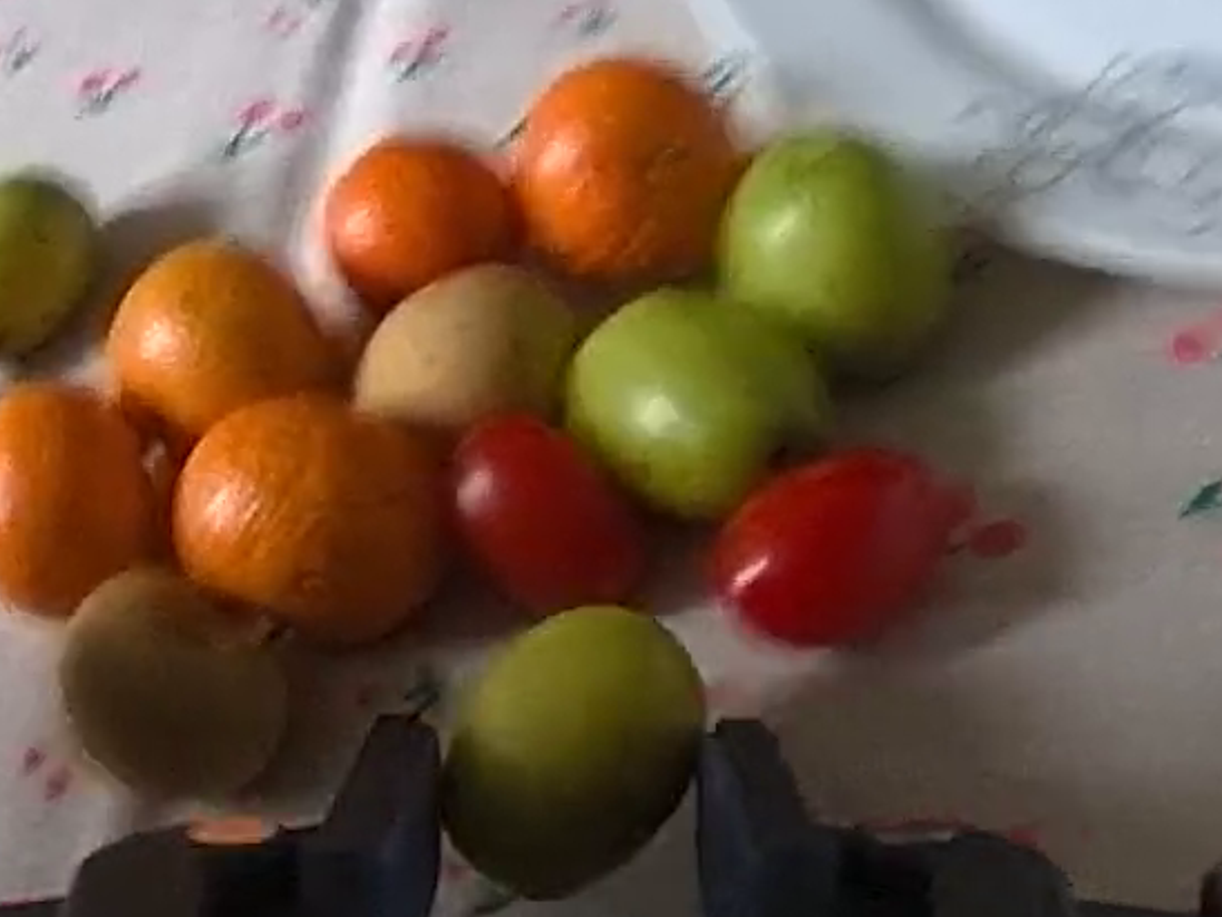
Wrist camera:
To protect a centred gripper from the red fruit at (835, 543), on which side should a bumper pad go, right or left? right
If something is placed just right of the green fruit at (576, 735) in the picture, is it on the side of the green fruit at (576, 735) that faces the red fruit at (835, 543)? yes
